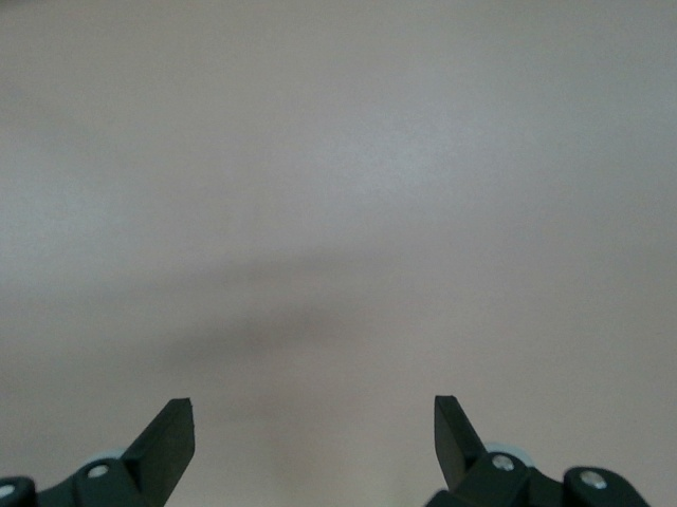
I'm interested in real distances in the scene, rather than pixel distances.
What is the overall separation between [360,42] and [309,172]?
19.4cm

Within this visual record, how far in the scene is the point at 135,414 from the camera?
2.134 feet

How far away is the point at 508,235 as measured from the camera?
60.0 centimetres

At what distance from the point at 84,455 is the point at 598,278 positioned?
0.857 meters

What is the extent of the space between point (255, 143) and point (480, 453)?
0.549 metres

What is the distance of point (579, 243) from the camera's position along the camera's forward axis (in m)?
0.599

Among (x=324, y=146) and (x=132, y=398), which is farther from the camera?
(x=132, y=398)

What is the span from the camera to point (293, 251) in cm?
61.2

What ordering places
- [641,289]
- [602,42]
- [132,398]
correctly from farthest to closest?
[132,398]
[641,289]
[602,42]

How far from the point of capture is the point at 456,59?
0.569m

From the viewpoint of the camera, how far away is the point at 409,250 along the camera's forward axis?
0.607 m

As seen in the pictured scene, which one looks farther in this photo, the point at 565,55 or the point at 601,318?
the point at 601,318

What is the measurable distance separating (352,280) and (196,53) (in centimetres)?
39.6

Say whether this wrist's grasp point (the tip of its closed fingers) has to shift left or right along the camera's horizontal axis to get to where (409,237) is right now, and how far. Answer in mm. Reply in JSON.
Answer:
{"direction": "right", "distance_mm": 112}

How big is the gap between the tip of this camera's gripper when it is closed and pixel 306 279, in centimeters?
45.5

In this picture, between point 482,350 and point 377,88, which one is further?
point 482,350

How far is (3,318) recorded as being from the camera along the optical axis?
0.634 metres

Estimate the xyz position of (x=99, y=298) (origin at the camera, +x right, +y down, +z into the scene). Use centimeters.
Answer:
(-37.2, 6.7, 62.6)

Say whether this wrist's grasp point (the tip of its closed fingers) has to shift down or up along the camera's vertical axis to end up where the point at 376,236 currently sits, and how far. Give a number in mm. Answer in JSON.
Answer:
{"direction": "up", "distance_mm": 88}

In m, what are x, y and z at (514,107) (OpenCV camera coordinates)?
(0.246, -0.210, 0.576)

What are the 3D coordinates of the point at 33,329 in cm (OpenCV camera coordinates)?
(-48.3, 11.6, 63.5)

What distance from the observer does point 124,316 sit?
0.629m

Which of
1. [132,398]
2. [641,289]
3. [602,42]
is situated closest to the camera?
[602,42]

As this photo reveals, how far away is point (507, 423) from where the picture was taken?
63.9cm

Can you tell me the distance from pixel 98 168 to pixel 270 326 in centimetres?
34.7

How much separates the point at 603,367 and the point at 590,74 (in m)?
0.433

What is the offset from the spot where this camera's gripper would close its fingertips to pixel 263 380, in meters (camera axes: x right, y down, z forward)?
(-0.110, 0.137, 0.475)
